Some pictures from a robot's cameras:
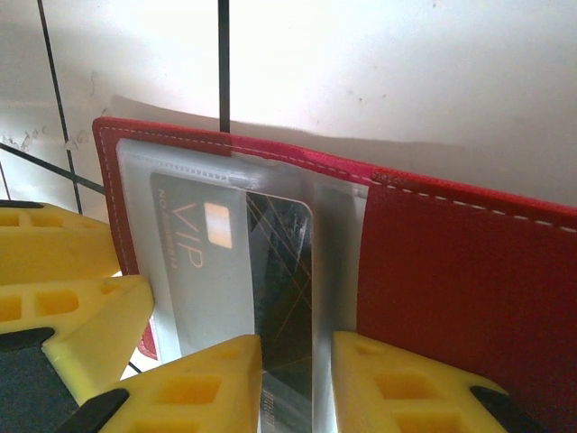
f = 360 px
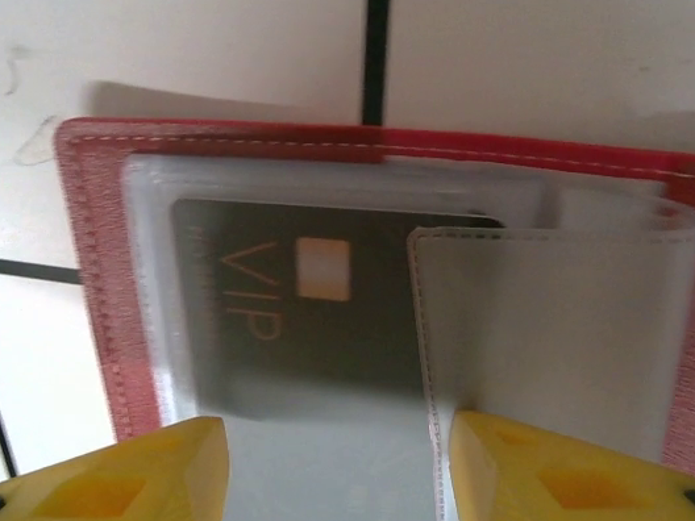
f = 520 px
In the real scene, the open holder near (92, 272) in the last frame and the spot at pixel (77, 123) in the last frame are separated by twenty-nine millimetres, point to point.
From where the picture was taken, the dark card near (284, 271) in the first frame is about eighty-five millimetres away.
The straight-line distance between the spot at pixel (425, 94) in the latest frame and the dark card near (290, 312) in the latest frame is forty-three millimetres.
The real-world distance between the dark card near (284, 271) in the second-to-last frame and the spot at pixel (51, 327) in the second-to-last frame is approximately sixty-one millimetres.
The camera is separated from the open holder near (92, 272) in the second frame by one hundred millimetres.
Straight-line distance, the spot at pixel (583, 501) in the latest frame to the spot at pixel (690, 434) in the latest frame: thirty-six millimetres.
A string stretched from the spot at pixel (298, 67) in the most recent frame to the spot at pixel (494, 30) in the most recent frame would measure thirty-one millimetres.
